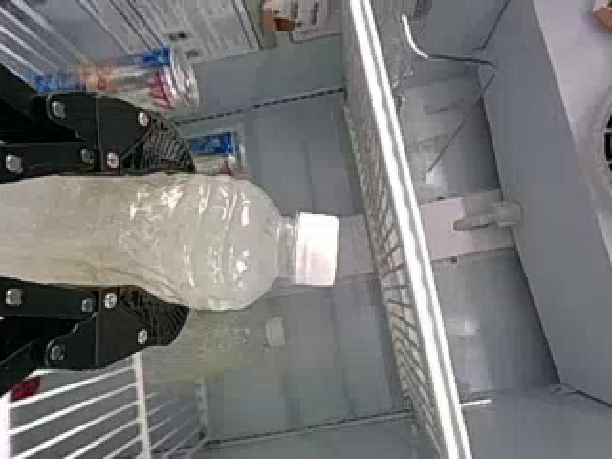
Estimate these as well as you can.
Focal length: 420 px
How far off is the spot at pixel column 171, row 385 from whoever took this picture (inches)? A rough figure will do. 23 inches.
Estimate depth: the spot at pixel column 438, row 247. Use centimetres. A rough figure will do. 58 centimetres.
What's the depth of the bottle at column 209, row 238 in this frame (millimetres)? 150 millimetres.
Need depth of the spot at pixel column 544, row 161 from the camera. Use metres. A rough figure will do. 0.45 metres.
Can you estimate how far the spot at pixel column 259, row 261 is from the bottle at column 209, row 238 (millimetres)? 20 millimetres.
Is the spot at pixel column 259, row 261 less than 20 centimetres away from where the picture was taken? Yes.
